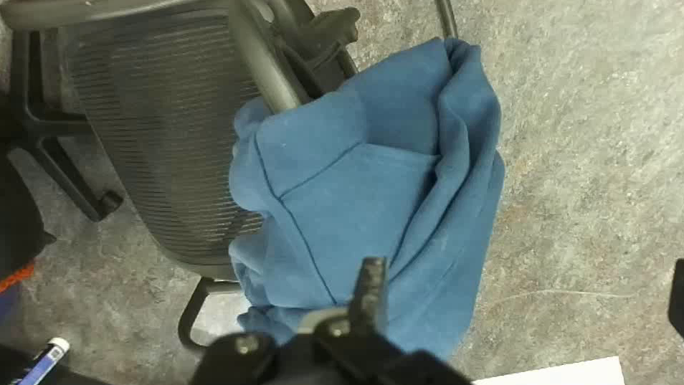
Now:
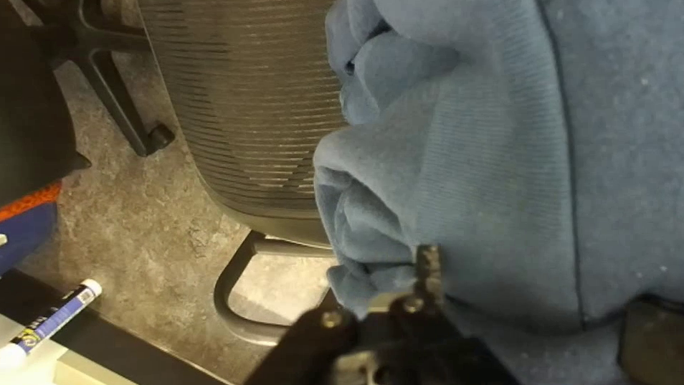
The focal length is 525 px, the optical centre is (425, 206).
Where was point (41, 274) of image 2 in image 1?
[9, 340]
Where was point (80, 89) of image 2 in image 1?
[30, 169]
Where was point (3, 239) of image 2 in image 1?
out of view
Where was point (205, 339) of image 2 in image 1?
[174, 375]
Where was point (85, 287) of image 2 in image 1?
[54, 346]
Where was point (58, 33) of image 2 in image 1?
[8, 128]
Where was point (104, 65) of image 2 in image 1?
[51, 147]
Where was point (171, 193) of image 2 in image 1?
[125, 249]
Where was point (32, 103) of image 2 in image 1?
[4, 200]
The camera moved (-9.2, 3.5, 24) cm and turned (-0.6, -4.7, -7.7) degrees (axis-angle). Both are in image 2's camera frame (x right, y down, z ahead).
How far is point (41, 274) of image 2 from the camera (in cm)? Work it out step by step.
In image 1: (9, 340)
Lens distortion: small
Corrected for the turn = (9, 340) rotated by (0.6, 4.7, 7.7) degrees = (63, 276)
Shift in x = 63 − 41 = 22 px
Pixels from centre = 63 − 425 = -362 px
Depth = (focal length × move right − pixels from centre × move ahead) ÷ shift = (525 × (-9.2) − (-362) × 24) ÷ 22 = (-4830 − (-8688)) ÷ 22 = 3858 ÷ 22 = 175.4 cm
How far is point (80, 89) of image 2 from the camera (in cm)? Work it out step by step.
In image 1: (30, 169)
Lens distortion: small
Corrected for the turn = (30, 169) rotated by (0.6, 4.7, 7.7) degrees = (101, 119)
Shift in y = 119 − 89 = 30 px
Pixels from centre = 119 − 206 = -87 px
Depth = (focal length × move down − pixels from centre × move ahead) ÷ shift = (525 × 3.5 − (-87) × 24) ÷ 30 = (1837.5 − (-2088)) ÷ 30 = 3925.5 ÷ 30 = 130.8 cm
